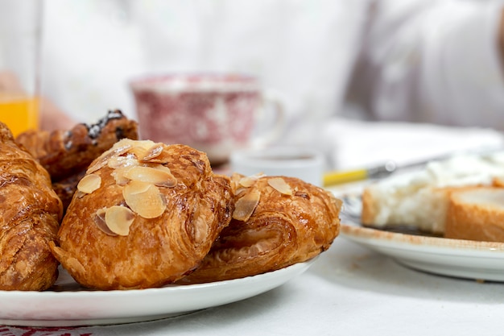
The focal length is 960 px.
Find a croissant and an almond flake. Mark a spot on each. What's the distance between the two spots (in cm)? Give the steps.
Croissant: pixel (143, 217), depth ≈ 39.0 cm
Almond flake: pixel (151, 176), depth ≈ 40.0 cm
Difference in the image plane ≈ 1.7 cm
Depth difference = 40.0 − 39.0 = 1.0 cm
Distance = √(difference in the image plane² + depth difference²) = √(1.7² + 1.0²) = 2.0 cm
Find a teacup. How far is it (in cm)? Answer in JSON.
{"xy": [205, 112], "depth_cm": 76.3}
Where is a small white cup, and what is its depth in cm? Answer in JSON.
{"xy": [281, 163], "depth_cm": 58.8}
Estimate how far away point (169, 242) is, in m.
0.387
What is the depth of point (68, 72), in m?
0.983
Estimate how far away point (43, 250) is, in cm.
39.6
